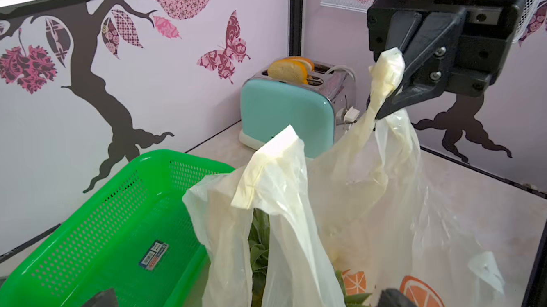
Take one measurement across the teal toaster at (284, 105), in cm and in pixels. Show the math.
True span ≈ 24.5 cm
Edge pixels: (240, 99), (344, 115)
Span in the image = √((344 − 240)² + (115 − 99)²) = 105 px
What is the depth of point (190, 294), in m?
0.462
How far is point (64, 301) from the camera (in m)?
0.465
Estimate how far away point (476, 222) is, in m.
0.521
